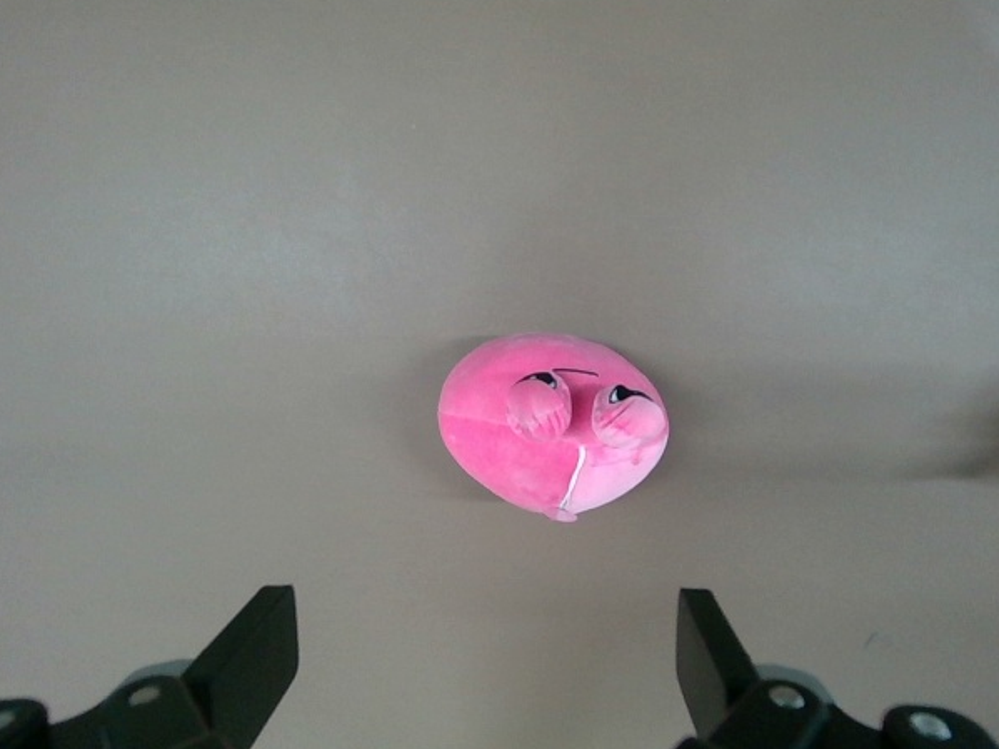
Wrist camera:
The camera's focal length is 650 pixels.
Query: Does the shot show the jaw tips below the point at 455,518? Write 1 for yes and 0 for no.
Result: 1.
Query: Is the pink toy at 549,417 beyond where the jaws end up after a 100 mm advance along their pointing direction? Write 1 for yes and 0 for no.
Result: 1
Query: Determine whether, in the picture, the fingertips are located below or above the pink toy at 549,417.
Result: Below.
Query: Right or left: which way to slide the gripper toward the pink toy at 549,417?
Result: Right.
